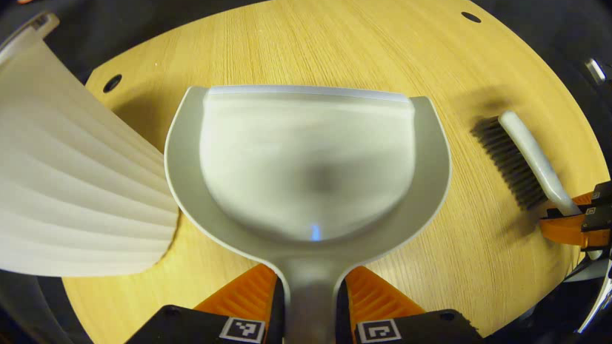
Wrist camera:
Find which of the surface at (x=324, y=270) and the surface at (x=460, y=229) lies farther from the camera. The surface at (x=460, y=229)
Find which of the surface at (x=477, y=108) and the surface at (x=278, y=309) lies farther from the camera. The surface at (x=477, y=108)
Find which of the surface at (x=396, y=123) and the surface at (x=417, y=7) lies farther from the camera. The surface at (x=417, y=7)
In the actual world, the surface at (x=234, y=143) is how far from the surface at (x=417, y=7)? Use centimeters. Roughly 45.0 centimeters
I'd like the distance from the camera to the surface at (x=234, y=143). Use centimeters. Roughly 17.0 centimeters
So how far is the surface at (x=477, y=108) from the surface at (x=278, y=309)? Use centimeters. Roughly 31.3 centimeters
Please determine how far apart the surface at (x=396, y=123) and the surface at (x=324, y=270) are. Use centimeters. Roughly 13.3 centimeters
